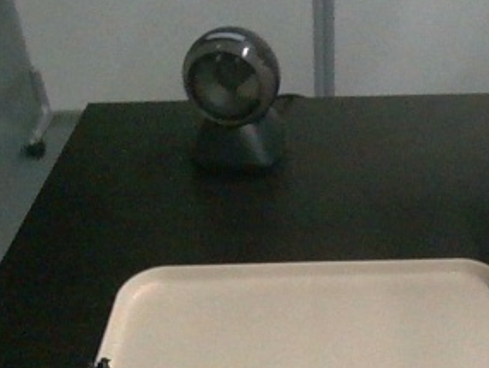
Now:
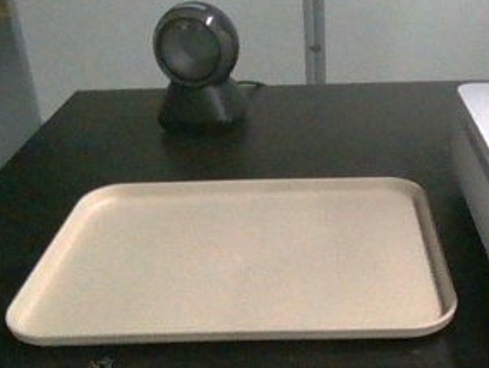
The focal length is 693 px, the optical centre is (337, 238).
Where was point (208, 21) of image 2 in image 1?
[245, 52]
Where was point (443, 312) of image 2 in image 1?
out of view
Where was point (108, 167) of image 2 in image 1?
[140, 228]
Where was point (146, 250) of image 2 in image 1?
[200, 365]
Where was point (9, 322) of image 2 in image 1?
out of view
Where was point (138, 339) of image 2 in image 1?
out of view
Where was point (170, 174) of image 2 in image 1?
[212, 241]
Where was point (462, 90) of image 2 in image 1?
out of view
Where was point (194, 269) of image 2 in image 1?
out of view
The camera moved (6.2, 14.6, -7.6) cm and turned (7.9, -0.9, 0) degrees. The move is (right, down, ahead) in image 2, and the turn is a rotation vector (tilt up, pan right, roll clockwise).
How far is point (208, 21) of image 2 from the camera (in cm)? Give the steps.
Same point in image 1: (245, 52)
Lens distortion: small
With the camera's turn undone = (245, 52) rotated by (-7.9, 0.9, 0) degrees = (258, 152)
Parallax in y = 152 − 21 = 131 px
Pixels from centre = 152 − 238 = -86 px
Depth = (focal length × move down − pixels from centre × move ahead) / parallax = (693 × 14.6 − (-86) × (-7.6)) / 131 = (10117.8 − 653.6) / 131 = 9464.2 / 131 = 72.2 cm
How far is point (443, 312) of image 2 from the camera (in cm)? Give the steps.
Same point in image 1: out of view, so can't triangulate
Depth ≈ 46.0 cm
